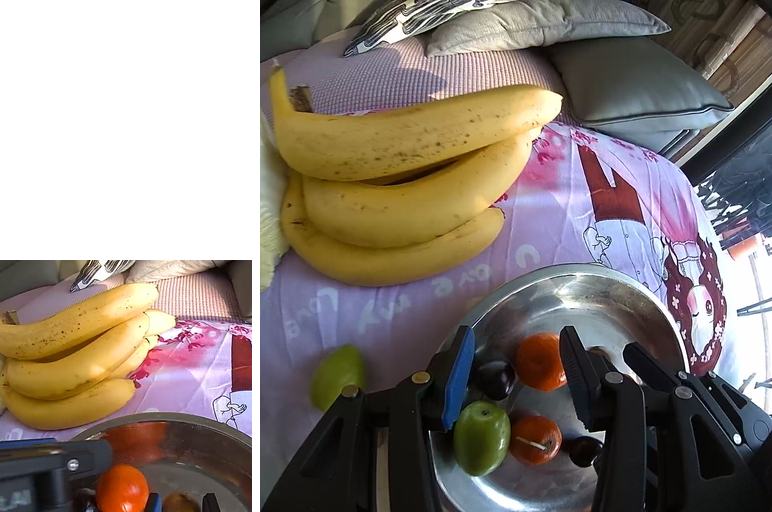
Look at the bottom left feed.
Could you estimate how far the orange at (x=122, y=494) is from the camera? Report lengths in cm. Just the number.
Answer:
12.1
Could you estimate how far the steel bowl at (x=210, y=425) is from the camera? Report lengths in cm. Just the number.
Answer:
13.8
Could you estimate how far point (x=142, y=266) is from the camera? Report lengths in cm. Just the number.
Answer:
41.5
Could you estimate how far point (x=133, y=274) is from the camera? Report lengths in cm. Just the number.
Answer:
43.0
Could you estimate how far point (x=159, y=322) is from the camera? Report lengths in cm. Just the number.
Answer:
21.8
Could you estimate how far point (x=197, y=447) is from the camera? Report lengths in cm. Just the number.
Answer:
14.5
